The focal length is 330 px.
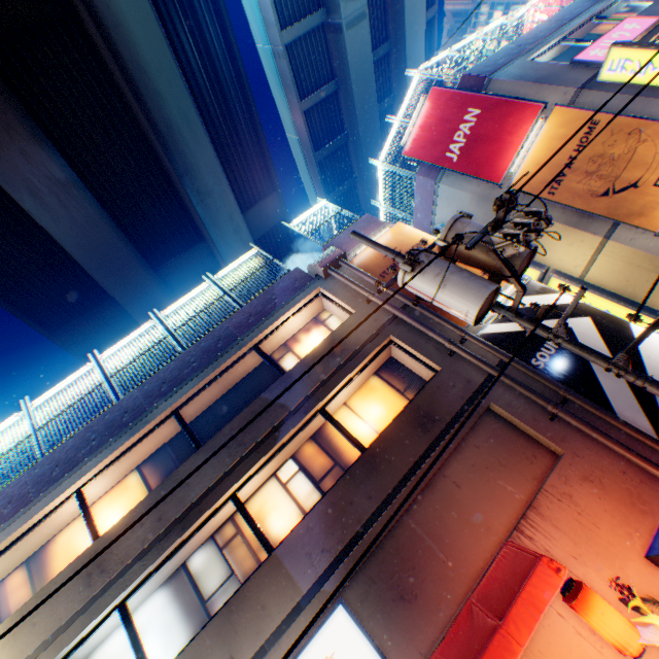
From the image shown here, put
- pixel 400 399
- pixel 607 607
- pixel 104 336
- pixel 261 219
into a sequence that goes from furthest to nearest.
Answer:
1. pixel 261 219
2. pixel 104 336
3. pixel 400 399
4. pixel 607 607

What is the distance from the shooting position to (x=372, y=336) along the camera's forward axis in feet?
30.6

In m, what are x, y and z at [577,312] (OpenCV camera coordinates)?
(6.38, -0.44, 8.49)

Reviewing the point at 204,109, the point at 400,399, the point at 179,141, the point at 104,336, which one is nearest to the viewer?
the point at 400,399

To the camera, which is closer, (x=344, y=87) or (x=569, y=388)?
(x=569, y=388)

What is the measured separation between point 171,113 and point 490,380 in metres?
18.8

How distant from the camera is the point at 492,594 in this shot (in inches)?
211

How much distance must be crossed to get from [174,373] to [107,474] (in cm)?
301

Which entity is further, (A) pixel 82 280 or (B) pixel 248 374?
(A) pixel 82 280

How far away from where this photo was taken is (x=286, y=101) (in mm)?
21672

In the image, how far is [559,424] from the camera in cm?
716

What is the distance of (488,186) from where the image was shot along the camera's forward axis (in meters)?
12.0

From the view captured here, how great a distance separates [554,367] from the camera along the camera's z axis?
305 inches

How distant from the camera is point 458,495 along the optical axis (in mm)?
6918

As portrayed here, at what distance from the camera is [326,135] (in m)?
24.2

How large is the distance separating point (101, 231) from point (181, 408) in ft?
42.9

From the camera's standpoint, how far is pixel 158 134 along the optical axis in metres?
16.5

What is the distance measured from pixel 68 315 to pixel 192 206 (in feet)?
31.9

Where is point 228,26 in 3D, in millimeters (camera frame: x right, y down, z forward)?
(-5353, -16005, 17391)

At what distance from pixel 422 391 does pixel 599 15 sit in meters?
19.4

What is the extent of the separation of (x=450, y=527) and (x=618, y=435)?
4013mm

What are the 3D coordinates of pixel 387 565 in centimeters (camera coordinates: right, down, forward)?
(113, 460, 641)

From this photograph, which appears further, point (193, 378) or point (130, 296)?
point (130, 296)
